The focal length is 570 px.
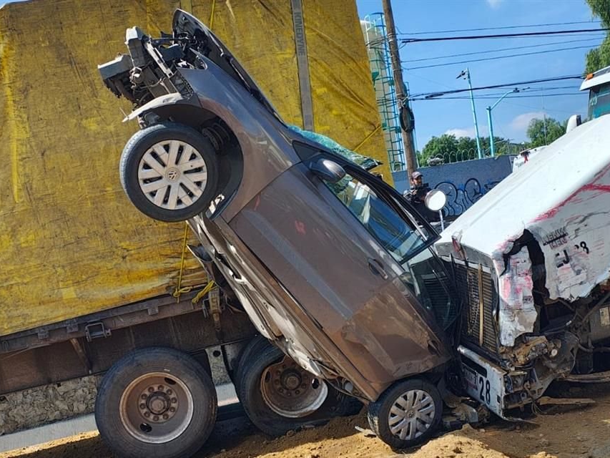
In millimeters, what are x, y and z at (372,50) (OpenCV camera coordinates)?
(1556, -4132, 13223)

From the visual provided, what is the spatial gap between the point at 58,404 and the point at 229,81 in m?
3.68

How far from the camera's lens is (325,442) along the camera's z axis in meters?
4.58

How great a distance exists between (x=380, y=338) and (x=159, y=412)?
2099 millimetres

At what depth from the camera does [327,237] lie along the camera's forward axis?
12.6ft

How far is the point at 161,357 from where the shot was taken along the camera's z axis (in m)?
4.79

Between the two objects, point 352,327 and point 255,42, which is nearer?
point 352,327

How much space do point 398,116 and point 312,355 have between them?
27.2 ft

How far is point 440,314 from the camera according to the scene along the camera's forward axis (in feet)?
14.6

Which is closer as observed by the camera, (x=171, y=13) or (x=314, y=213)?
(x=314, y=213)

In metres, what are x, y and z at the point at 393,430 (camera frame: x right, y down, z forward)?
(0.63, 1.43, 4.07)

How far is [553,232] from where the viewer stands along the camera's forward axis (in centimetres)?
392

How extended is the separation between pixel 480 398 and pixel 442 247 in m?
1.21

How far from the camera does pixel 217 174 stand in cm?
349

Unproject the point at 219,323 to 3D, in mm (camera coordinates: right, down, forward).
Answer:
(-778, 853, 5156)

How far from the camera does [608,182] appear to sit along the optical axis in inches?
161

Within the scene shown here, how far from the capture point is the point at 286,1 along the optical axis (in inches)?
207

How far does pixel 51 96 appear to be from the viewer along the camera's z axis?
4738 mm

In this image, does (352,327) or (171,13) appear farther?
(171,13)

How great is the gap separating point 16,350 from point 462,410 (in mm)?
3603

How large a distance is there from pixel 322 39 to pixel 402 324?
284cm
